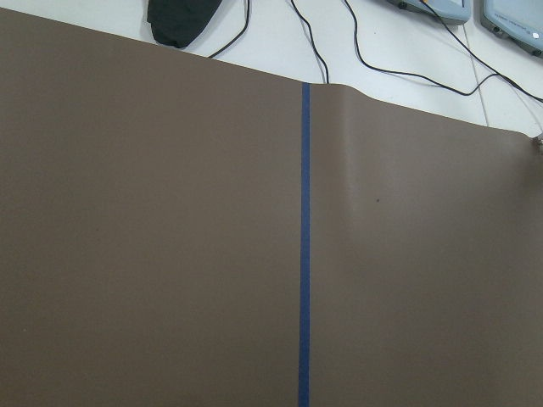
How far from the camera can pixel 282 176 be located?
1.423 feet

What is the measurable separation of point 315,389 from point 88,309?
0.684 feet

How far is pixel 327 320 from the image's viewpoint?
38.2 cm

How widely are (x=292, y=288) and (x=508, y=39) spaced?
2.787 feet

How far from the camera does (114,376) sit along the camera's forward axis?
31.3cm

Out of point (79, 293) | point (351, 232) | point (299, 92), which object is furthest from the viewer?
point (299, 92)

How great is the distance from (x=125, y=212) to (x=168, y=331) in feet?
0.38

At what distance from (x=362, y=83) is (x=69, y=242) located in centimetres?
54.4

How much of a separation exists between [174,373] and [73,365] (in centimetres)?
7.8

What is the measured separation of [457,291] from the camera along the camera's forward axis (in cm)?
44.0

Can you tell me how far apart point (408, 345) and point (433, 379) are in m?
0.04

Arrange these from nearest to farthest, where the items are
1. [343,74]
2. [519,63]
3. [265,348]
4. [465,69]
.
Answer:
[265,348], [343,74], [465,69], [519,63]

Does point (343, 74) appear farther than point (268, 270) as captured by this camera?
Yes

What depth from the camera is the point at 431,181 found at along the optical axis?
1.622ft

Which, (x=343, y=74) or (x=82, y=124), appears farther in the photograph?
(x=343, y=74)

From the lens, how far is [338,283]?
402mm

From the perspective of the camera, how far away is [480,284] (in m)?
0.45

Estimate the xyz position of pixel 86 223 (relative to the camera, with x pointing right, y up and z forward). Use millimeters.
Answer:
(-166, -16, 354)

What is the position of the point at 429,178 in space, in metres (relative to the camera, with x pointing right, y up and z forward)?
(0.199, 0.034, 0.496)

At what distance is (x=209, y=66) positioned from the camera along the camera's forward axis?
466 millimetres

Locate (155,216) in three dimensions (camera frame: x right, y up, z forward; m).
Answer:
(-0.110, -0.011, 0.375)

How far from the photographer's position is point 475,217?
49.2cm

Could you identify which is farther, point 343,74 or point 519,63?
point 519,63
